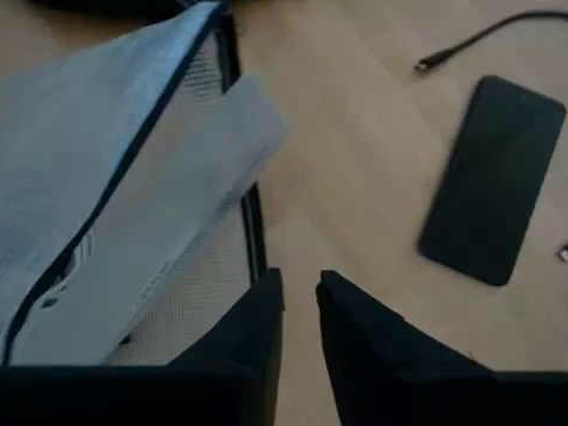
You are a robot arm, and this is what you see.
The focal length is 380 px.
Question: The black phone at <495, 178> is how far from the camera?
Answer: 32.3 centimeters

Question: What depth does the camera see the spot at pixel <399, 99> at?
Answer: 33.2 centimeters

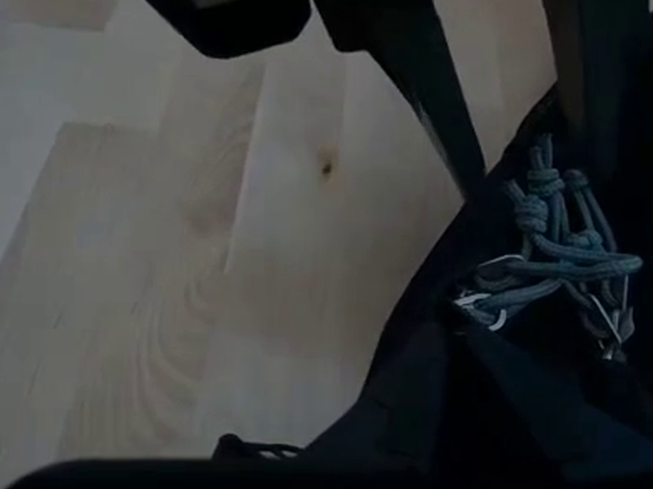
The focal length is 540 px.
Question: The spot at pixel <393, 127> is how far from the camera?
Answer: 27.7 centimeters

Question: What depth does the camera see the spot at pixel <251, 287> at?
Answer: 23.0 centimeters

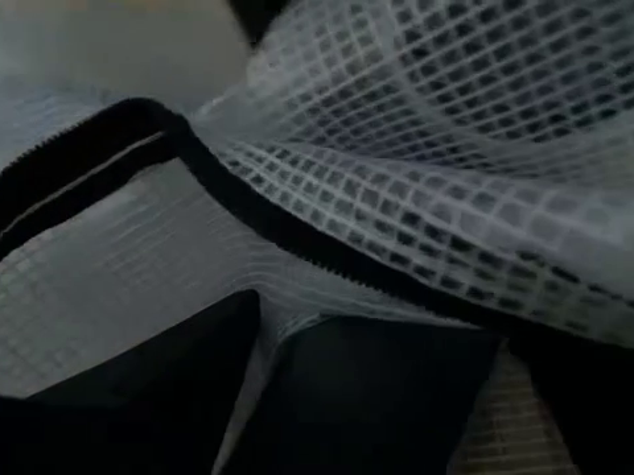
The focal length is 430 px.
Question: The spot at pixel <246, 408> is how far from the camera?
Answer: 10.3 centimeters

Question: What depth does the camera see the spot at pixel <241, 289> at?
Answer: 11.5 centimeters

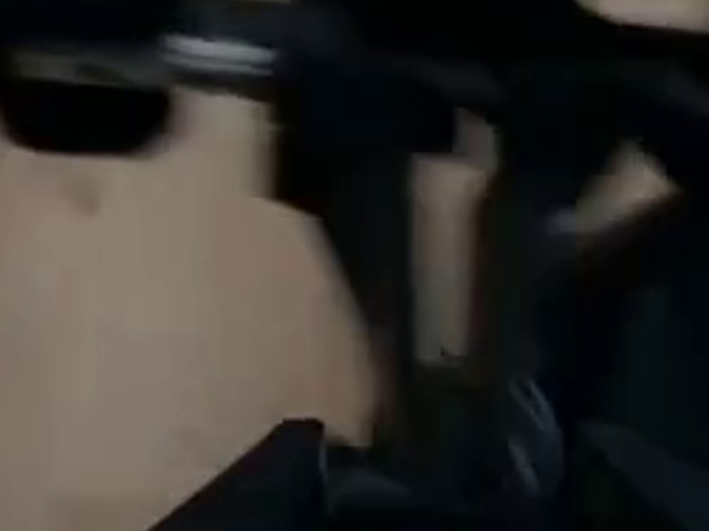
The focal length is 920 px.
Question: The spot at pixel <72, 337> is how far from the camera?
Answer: 32.6 centimeters

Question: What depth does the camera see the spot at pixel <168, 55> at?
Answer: 16.8 centimeters

